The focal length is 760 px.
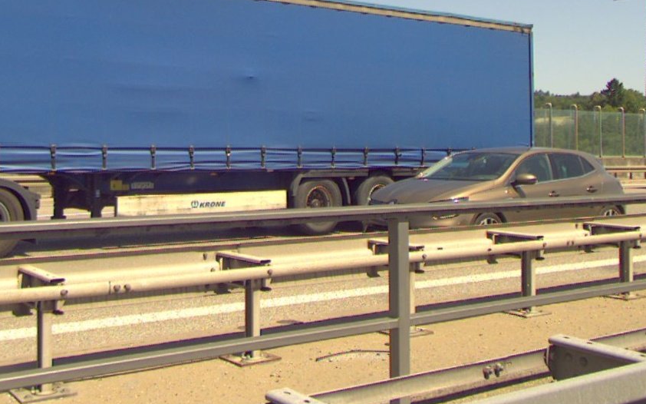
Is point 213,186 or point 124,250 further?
point 213,186

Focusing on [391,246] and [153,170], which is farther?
[153,170]

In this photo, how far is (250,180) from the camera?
12866 millimetres

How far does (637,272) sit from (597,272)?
45 centimetres

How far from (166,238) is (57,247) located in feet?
6.27

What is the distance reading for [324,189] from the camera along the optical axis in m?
13.3

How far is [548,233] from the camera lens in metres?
6.53

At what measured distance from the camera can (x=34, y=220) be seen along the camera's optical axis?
32.4 feet

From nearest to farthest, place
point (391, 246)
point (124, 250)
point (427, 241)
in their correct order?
point (391, 246), point (427, 241), point (124, 250)

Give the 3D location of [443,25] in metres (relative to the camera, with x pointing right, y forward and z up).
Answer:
(2.31, 15.06, 3.30)

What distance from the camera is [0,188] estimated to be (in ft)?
31.6

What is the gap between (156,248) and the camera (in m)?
10.4

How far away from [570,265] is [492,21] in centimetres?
780

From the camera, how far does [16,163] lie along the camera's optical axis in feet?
31.9

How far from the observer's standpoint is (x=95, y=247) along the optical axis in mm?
10297

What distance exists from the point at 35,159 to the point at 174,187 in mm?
3911

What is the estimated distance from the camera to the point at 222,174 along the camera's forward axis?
496 inches

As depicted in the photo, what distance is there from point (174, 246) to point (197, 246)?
33 centimetres

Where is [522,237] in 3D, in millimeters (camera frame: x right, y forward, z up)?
(1525, 6307, -253)

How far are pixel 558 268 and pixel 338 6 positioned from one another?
616cm

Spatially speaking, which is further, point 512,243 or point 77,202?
point 77,202

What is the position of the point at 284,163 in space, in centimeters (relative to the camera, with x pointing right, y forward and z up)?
(-68, 1269, 62)

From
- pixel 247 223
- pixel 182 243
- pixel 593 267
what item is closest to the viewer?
pixel 593 267
